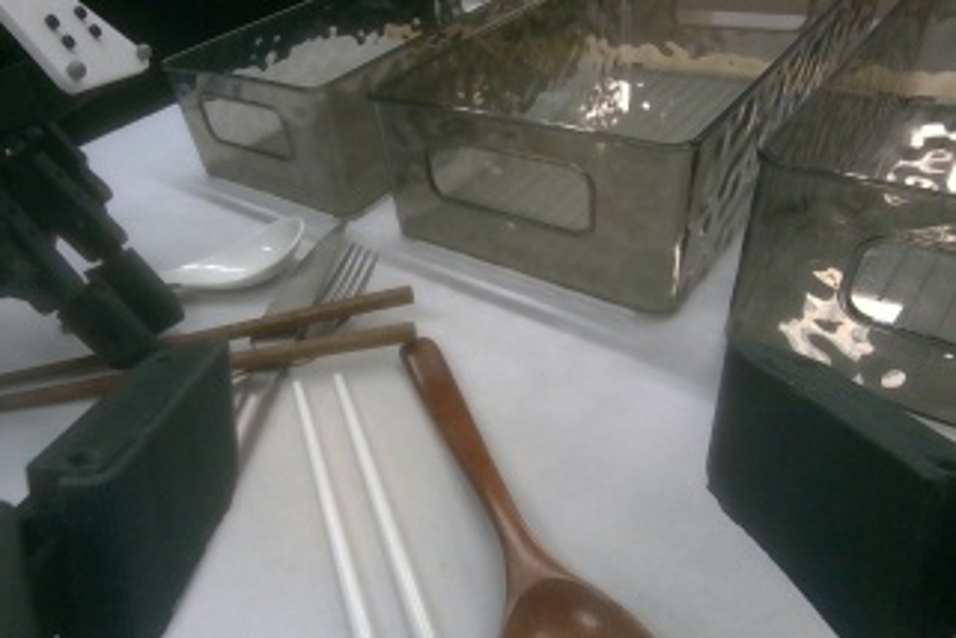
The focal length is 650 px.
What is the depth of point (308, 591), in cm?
19.6
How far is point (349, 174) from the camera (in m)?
0.352
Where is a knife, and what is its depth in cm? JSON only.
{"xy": [302, 290], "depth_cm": 30.8}
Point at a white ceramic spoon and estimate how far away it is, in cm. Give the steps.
Location: (248, 260)
Edges: (186, 288), (303, 235)
Size in pixels = sqrt((303 - 186)**2 + (288 - 235)**2) = 128 px
True size ~ 6.4 cm
Distance from the camera = focal length * true size / size in pixels = 650 * 6.4 / 128 = 32.5 cm
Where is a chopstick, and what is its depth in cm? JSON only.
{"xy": [275, 323], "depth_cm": 28.8}
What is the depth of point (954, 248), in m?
0.169
